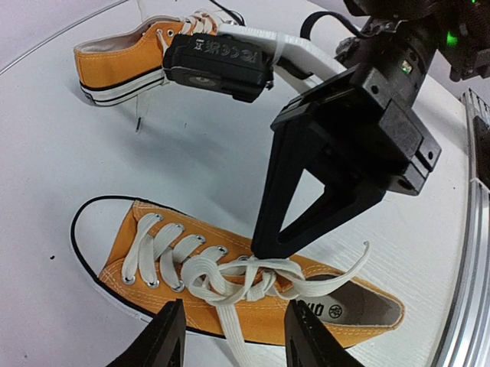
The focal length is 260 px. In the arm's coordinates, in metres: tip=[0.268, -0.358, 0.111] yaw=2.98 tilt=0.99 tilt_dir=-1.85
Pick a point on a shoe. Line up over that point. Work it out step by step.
Shoe: pixel (151, 255)
Spot straight below the gripper: (223, 313)
Gap right in the picture: about -0.047 m
Gap up in the picture: about 0.034 m
Picture right, in the arm's axes = (cos(yaw), sin(yaw)) = (cos(2.98), sin(2.98)) = (-0.987, 0.161)
Picture up, in the arm's axes = (-sin(yaw), cos(yaw)) = (-0.161, -0.987)
Move = gap right * picture right + gap up * picture up = -0.047 * (-0.987, 0.161) + 0.034 * (-0.161, -0.987) = (0.041, -0.041) m
New position = tip + move = (0.268, -0.358) + (0.041, -0.041) = (0.309, -0.399) m
Length of the move = sqrt(0.041^2 + (-0.041)^2) = 0.058 m
Lined up before the move (within 0.02 m)? 0.058 >= 0.02, so no
